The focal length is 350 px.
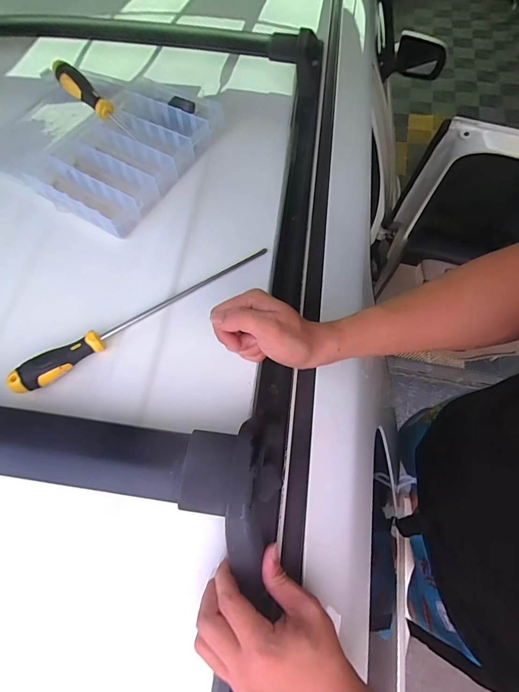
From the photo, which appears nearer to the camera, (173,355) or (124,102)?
(173,355)

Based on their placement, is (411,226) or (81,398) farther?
(411,226)

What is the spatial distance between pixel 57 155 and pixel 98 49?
0.244 metres

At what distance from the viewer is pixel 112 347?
0.443 metres

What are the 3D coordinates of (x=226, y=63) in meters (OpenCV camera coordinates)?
(-0.061, -0.511, 0.642)

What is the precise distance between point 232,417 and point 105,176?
1.424ft

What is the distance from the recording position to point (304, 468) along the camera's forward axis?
40.6 centimetres

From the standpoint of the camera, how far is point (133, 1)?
54.69 inches

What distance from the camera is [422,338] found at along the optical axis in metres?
0.362

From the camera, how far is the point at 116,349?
0.443m

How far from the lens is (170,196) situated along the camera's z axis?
58.8 centimetres

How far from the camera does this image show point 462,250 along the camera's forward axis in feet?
3.755

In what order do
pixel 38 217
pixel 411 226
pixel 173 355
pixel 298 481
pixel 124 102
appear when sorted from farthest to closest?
pixel 411 226 → pixel 124 102 → pixel 38 217 → pixel 173 355 → pixel 298 481

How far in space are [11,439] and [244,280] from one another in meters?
0.324

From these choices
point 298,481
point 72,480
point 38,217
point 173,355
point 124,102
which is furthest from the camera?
point 124,102

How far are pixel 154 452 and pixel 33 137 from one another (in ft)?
1.886

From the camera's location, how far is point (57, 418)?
1.183 ft

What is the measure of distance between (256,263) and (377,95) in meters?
0.707

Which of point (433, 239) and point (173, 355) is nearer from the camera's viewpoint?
point (173, 355)

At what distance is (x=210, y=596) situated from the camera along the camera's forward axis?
1.033 feet

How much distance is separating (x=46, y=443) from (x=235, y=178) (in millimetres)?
507

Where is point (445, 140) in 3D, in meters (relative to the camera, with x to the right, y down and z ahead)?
(0.409, -0.454, 0.781)

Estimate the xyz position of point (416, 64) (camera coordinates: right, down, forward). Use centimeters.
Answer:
(67.4, -120.7, 152.1)
